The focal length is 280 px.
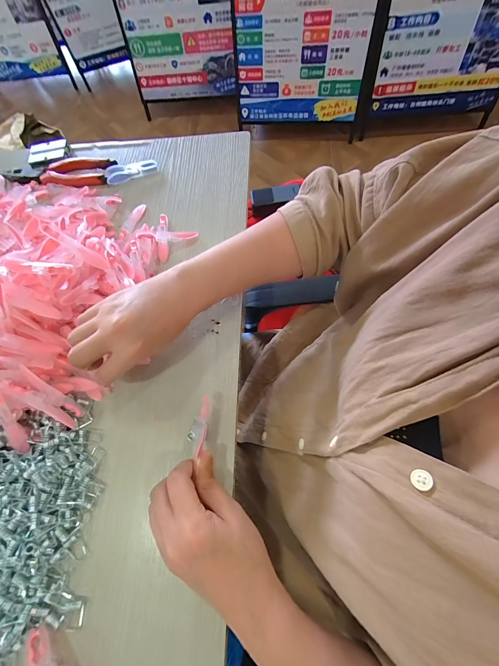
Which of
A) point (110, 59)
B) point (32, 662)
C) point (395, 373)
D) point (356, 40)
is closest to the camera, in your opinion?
point (395, 373)

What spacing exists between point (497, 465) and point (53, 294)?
0.407 m

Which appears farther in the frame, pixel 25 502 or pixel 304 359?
pixel 304 359

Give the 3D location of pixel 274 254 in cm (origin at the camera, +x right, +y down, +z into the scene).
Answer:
(2.6, -8.2, 29.5)

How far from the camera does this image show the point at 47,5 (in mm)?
1619

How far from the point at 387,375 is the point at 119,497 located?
0.275m

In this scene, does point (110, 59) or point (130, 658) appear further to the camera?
point (110, 59)

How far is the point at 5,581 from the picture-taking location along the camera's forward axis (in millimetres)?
247

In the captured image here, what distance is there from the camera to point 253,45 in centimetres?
121.7

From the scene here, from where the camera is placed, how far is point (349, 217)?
284 millimetres

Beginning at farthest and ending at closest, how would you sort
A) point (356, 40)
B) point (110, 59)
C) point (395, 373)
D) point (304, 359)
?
1. point (110, 59)
2. point (356, 40)
3. point (304, 359)
4. point (395, 373)

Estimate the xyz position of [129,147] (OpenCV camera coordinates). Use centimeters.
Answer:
(-19.9, -30.5, 46.5)

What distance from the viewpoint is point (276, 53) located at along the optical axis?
123.0 centimetres

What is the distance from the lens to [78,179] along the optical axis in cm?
43.2

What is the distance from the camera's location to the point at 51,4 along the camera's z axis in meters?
1.614

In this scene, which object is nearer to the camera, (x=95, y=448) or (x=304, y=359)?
(x=95, y=448)

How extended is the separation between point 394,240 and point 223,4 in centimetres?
178.2

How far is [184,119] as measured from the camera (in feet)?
5.301

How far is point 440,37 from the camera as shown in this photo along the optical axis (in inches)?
49.17

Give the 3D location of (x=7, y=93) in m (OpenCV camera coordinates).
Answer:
(-1.632, -1.615, 1.901)

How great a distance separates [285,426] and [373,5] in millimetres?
1727

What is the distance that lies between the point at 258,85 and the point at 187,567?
1726 mm

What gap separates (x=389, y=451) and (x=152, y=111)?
2.064 m
